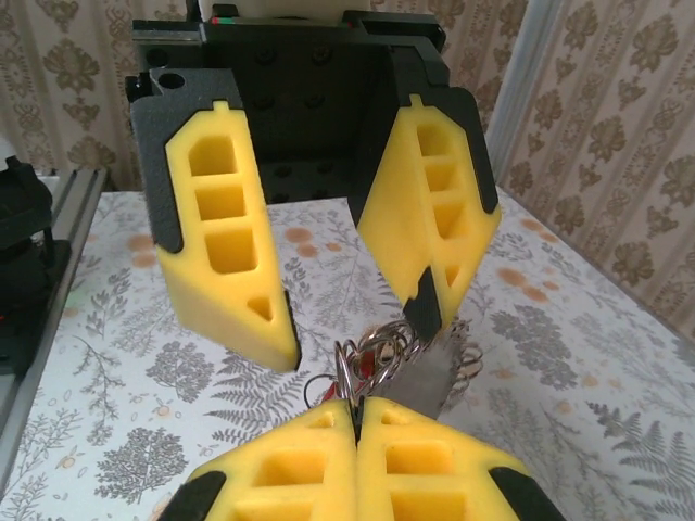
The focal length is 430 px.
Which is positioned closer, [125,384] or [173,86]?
[173,86]

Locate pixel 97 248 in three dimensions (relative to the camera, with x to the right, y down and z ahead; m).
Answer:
(-0.315, -0.015, 0.523)

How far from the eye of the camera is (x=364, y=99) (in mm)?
138

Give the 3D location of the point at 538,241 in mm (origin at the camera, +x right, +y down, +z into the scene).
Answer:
(303, -30, 684)

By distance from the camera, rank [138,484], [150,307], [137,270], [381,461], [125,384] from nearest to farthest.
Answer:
[381,461] < [138,484] < [125,384] < [150,307] < [137,270]

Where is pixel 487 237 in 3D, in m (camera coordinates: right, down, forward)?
(0.038, -0.006, 0.117)

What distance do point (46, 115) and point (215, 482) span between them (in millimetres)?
745

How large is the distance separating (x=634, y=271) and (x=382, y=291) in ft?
1.301

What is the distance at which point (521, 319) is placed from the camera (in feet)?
1.703

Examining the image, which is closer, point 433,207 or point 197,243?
point 197,243

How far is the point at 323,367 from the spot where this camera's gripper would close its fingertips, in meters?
0.336

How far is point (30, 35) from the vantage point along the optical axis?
0.559 metres

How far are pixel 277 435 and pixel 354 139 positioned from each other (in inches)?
4.30

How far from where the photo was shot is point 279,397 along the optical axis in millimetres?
385

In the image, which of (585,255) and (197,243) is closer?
(197,243)

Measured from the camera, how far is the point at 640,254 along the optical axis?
61.5cm

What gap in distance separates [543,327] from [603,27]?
48.9cm

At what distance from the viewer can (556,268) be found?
24.66 inches

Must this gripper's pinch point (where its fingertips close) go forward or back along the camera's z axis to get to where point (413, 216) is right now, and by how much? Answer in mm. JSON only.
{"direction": "forward", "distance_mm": 25}

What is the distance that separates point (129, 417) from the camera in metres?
0.350

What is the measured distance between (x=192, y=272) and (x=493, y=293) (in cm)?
51.5

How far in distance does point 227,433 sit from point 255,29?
322mm

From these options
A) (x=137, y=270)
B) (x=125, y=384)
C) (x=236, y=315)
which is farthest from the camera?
(x=137, y=270)

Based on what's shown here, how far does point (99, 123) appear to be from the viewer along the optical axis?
2.114 feet

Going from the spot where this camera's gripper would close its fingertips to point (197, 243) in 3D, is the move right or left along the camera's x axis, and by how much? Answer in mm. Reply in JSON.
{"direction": "left", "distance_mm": 35}

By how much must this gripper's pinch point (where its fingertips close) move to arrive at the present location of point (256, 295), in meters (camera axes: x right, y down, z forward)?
(-0.022, -0.028, 0.002)

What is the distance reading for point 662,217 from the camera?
582mm
